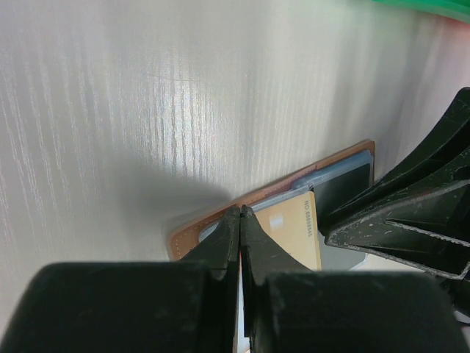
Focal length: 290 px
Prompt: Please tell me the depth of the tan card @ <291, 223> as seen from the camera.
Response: 0.173 m

